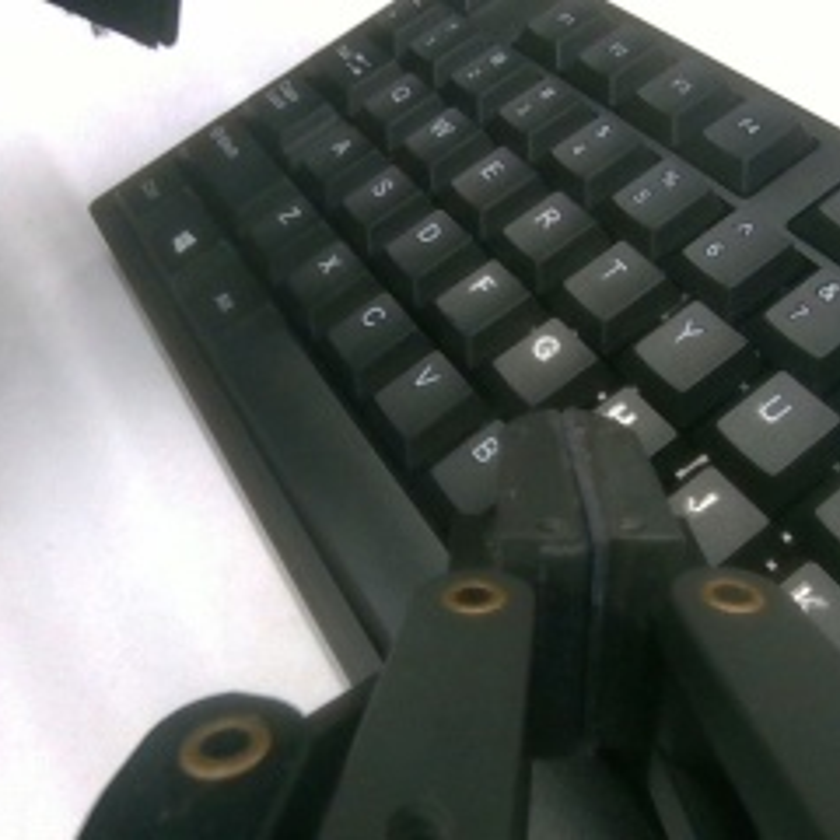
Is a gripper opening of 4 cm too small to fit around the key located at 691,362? no
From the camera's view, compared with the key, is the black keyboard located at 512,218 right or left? left
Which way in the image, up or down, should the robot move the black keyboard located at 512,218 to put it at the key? down
